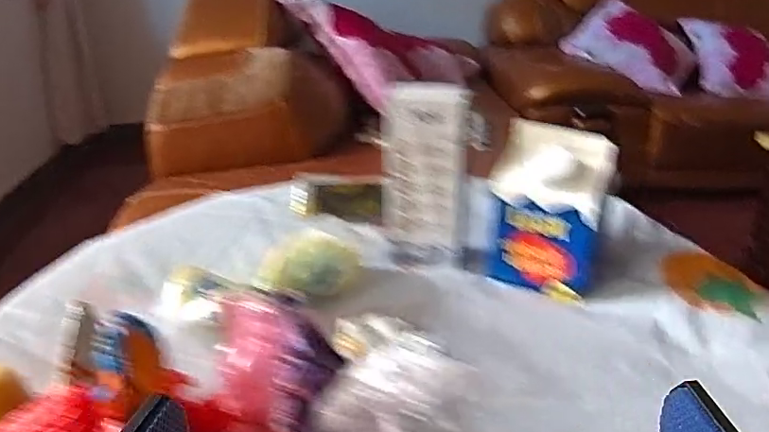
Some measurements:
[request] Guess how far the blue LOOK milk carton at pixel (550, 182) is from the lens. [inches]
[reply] ~15.0 inches.
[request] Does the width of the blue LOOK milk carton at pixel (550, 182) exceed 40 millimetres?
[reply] Yes.
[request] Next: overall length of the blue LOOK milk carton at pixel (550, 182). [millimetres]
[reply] ~116 millimetres.
